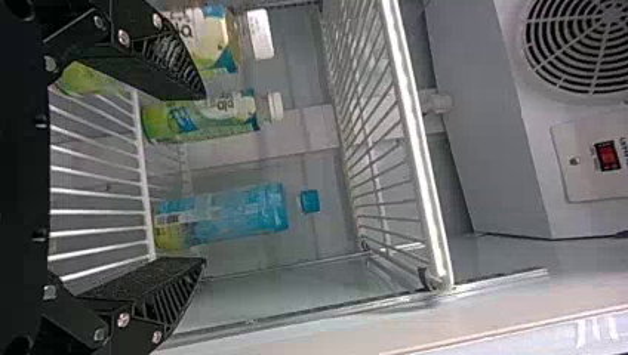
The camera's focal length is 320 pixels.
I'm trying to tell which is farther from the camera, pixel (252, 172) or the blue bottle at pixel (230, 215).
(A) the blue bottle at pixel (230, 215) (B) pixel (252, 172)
B
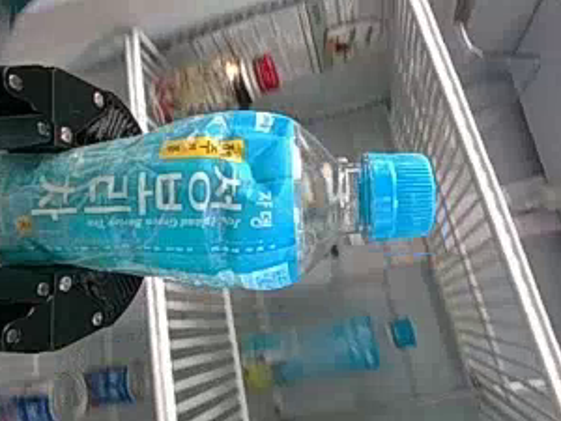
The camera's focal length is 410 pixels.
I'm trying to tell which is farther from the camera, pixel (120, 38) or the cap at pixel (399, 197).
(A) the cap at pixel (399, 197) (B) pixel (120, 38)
B
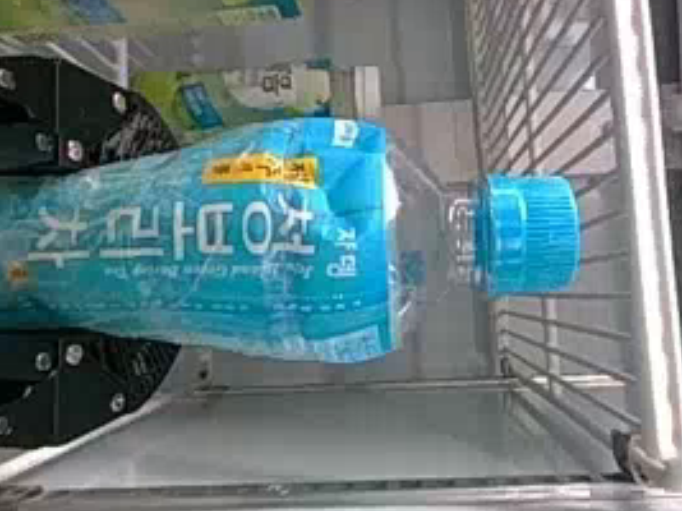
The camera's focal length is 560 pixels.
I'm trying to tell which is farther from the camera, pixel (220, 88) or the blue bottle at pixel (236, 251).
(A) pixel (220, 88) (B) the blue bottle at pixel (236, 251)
A
